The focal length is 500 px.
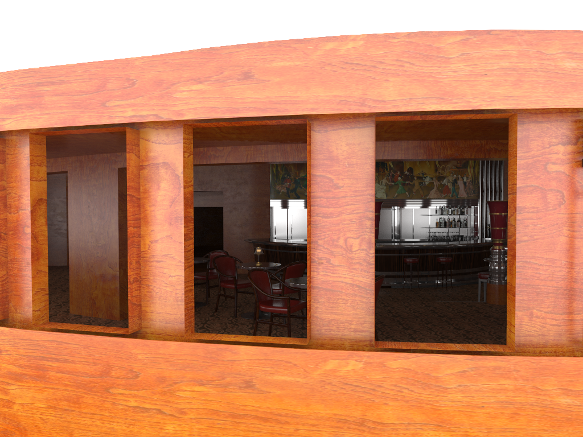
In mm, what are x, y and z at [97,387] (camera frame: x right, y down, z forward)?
(-1362, 1133, 3536)

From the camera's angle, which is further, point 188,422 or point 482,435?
point 188,422

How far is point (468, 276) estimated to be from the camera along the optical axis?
42.8 feet

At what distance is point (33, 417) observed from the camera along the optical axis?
3.71m

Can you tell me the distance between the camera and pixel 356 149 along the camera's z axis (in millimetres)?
3297

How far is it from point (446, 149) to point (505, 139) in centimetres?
62

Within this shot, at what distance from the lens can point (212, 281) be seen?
13.3 meters

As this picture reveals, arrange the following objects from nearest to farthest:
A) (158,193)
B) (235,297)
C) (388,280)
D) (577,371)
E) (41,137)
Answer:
1. (577,371)
2. (158,193)
3. (41,137)
4. (235,297)
5. (388,280)

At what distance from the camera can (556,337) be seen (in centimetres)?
319

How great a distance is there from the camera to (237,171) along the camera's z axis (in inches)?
589

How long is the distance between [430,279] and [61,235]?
9.82m

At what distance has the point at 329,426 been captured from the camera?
3158 millimetres

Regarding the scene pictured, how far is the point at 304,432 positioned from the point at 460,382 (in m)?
1.02

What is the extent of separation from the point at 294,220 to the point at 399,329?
940 centimetres

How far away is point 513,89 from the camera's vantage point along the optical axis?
296 centimetres

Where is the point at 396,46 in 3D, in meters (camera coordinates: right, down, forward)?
(0.63, -1.07, 3.04)

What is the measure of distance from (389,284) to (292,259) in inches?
102

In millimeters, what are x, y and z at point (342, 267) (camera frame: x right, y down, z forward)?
(337, 275, 3335)

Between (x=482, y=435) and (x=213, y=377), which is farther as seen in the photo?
(x=213, y=377)

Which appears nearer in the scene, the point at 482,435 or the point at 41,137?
the point at 482,435

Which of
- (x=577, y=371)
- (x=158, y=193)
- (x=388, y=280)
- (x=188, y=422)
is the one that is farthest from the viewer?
(x=388, y=280)

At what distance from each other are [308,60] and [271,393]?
6.92 feet

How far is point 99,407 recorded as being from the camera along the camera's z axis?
11.6 ft
